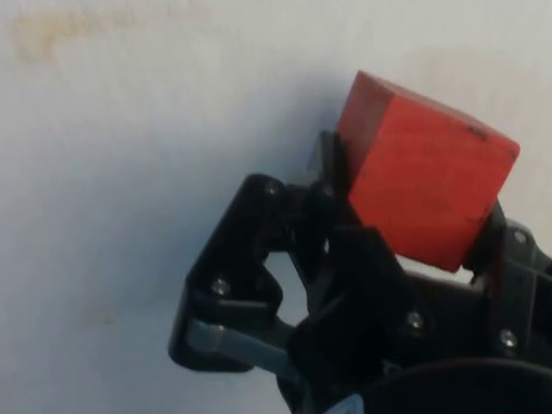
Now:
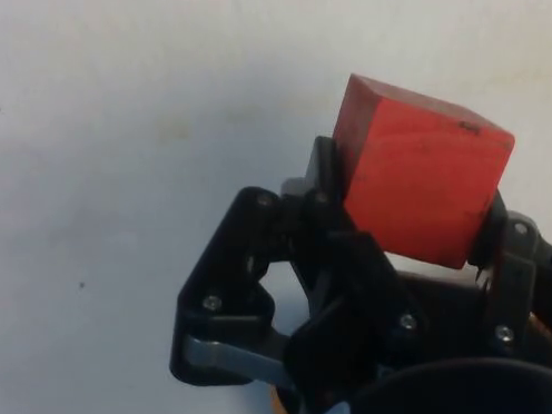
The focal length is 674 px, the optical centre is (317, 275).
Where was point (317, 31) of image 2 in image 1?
hidden
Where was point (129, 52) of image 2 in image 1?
[38, 234]
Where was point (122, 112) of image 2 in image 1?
[30, 302]
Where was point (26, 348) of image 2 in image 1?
out of view
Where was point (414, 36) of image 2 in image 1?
hidden
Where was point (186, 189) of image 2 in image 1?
[110, 384]
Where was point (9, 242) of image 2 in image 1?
out of view
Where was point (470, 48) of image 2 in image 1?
hidden
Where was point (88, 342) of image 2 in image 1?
out of view
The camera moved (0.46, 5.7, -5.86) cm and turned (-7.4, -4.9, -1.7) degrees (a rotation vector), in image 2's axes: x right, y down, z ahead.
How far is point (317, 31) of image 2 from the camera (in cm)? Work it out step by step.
Same point in image 1: hidden, so can't triangulate
Estimated depth ≈ 35.9 cm
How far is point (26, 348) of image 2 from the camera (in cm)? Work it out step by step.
Same point in image 1: out of view, so can't triangulate
Estimated depth ≈ 44.2 cm
